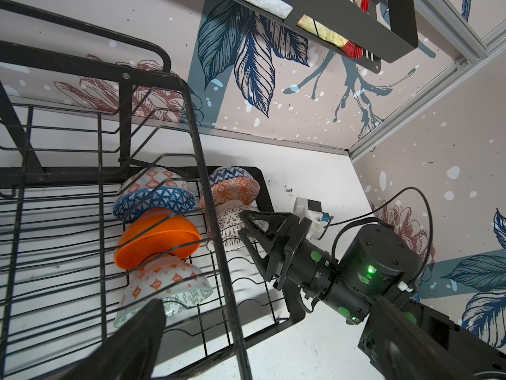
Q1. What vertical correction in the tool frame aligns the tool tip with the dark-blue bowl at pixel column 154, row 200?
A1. down: 68 millimetres

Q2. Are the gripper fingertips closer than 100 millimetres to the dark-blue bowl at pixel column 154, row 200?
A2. no

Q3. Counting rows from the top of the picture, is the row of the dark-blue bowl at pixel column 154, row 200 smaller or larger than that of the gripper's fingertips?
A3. smaller

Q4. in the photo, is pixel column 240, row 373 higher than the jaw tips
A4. no

